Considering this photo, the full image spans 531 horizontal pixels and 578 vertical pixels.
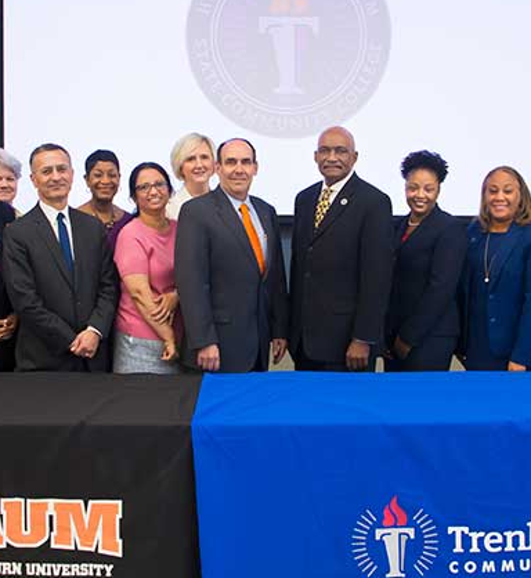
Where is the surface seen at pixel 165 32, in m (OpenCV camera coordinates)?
(-0.58, -1.48, 4.91)

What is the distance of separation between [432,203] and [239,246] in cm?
77

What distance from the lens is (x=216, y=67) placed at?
16.2 feet

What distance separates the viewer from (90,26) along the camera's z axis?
4.88 m

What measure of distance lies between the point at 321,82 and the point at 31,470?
135 inches

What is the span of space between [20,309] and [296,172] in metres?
2.57

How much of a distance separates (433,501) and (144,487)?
0.72 metres

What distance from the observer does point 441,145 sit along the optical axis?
16.5 ft

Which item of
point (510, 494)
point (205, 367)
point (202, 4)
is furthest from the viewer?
point (202, 4)

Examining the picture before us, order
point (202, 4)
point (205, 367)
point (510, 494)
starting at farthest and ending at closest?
point (202, 4) → point (205, 367) → point (510, 494)

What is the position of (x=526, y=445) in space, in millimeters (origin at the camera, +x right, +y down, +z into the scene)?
(650, 392, 2155)

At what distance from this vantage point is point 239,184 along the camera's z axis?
2943 mm

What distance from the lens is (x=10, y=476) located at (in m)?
2.08

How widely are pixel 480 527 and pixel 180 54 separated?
11.6 ft

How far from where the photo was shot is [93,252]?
2.89m

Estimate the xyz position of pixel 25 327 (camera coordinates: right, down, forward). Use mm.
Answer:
(-808, 128, 2843)

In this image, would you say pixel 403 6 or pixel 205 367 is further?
pixel 403 6

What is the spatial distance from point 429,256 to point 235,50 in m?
2.30

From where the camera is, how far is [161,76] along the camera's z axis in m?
4.93

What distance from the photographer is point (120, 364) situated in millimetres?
2964

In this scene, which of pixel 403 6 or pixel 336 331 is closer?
pixel 336 331

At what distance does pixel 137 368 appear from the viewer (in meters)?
2.95

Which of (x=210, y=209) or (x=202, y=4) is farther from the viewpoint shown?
(x=202, y=4)
